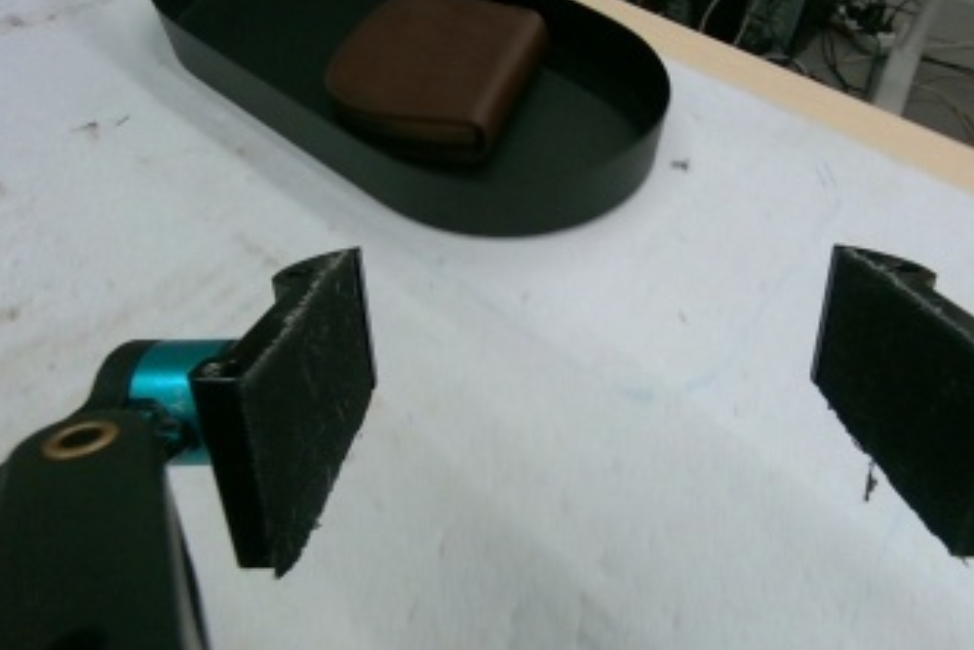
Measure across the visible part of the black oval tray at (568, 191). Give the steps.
Physical span ≈ 20.4 cm
Edge pixels: (238, 103), (668, 103)
Span in the image = 668 - 238 = 430 px
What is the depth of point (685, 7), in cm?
149.2
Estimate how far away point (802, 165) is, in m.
0.306
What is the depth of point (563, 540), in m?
0.187
